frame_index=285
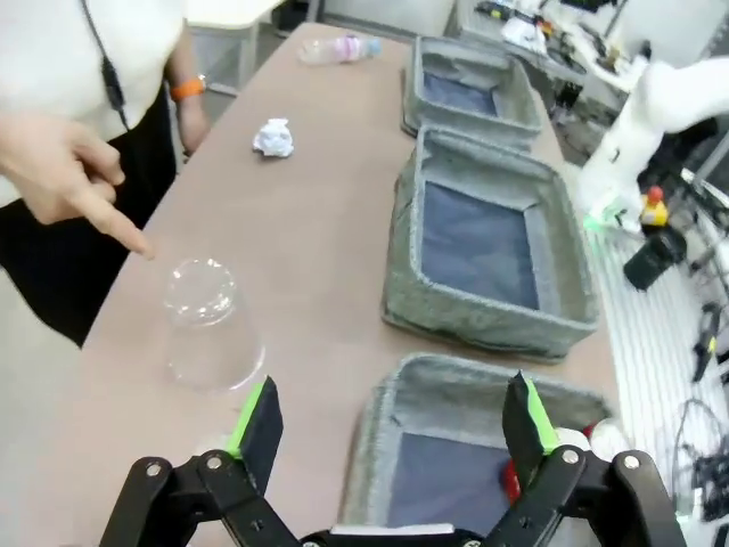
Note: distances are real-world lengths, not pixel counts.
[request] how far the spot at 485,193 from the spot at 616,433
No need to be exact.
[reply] 40 centimeters
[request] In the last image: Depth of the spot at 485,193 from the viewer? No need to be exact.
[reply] 57 centimeters
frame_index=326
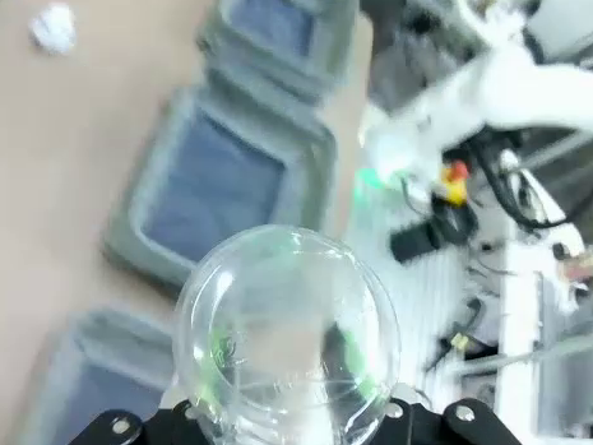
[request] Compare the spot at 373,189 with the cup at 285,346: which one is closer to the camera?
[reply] the cup at 285,346
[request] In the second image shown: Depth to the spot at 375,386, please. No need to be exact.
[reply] 10 centimeters
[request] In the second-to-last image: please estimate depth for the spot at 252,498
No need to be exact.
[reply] 8 centimeters
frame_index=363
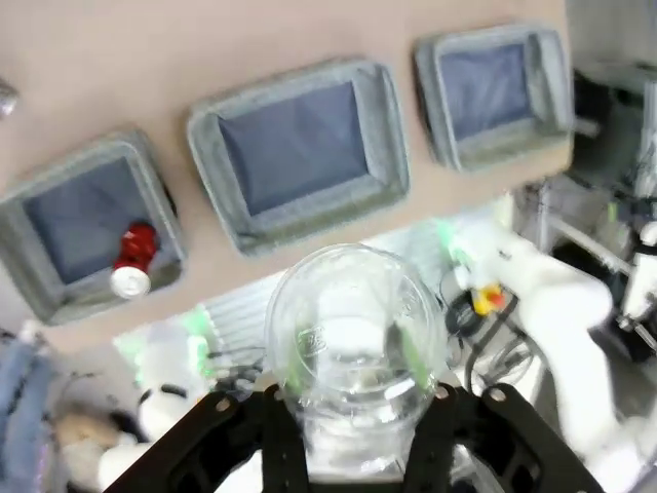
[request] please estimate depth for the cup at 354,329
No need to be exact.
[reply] 10 centimeters
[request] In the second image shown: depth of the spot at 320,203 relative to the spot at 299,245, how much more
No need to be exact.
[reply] 48 centimeters
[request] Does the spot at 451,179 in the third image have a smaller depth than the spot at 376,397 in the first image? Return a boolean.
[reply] false
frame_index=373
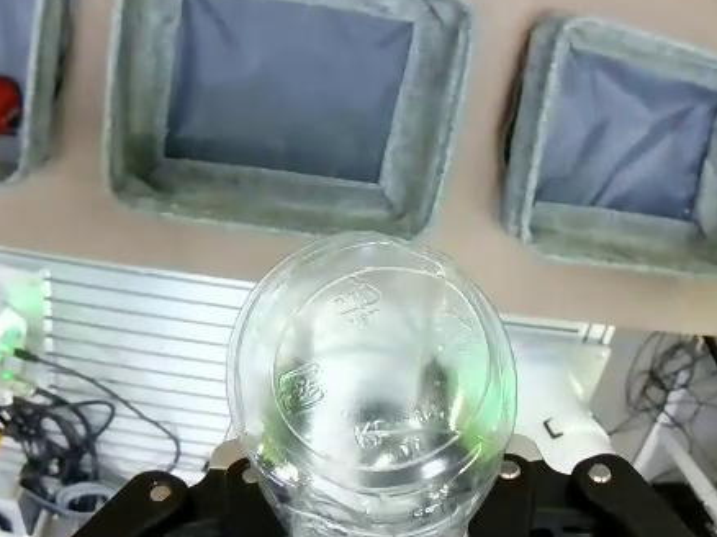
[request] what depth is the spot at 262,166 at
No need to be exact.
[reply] 55 centimeters
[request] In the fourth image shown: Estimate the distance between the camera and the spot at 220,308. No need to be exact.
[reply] 76 centimeters
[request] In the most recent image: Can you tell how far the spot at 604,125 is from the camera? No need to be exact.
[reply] 56 centimeters
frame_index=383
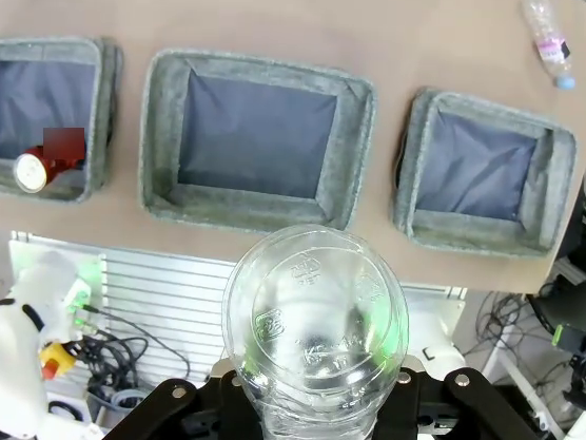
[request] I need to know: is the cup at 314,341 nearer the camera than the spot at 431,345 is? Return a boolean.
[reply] true
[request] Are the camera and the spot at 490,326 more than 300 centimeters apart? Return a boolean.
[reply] false
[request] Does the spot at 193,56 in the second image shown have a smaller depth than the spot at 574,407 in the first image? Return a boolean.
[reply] false
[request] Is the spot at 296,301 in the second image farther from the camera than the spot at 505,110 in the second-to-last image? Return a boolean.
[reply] false
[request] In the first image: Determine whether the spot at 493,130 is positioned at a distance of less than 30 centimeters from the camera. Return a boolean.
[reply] false
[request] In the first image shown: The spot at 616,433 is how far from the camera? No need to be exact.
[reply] 26 centimeters
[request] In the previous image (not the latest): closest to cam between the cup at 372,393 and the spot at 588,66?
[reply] the cup at 372,393
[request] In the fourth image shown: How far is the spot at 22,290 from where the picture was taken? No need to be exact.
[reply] 72 centimeters
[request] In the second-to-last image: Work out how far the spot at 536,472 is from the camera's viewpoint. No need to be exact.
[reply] 11 centimeters
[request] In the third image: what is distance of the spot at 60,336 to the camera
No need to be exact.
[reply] 56 centimeters
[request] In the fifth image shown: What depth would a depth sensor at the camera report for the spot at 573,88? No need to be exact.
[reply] 54 centimeters
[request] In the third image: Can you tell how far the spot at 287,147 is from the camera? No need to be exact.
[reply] 54 centimeters
